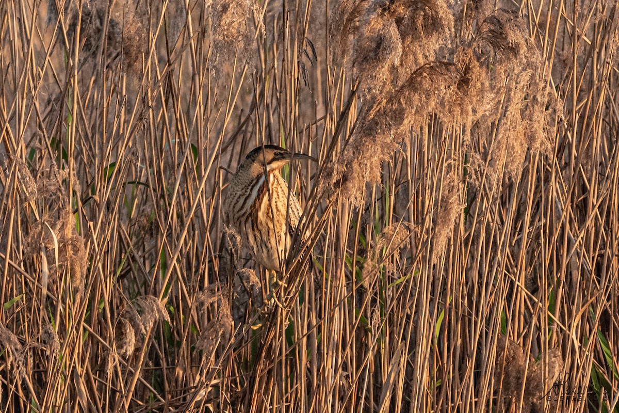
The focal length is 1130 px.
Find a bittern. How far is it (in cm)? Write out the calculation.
Location: (264, 204)
Edges: (262, 146), (265, 267)
Span in pixels = √((265 − 262)² + (267 − 146)²) = 121 px
Real span ≈ 27.4 cm
Depth = focal length × real span ÷ span in pixels = 1130 × 27.4 ÷ 121 = 255.9 cm
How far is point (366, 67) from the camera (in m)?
1.654
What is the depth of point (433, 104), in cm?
166.5
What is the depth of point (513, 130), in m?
1.800
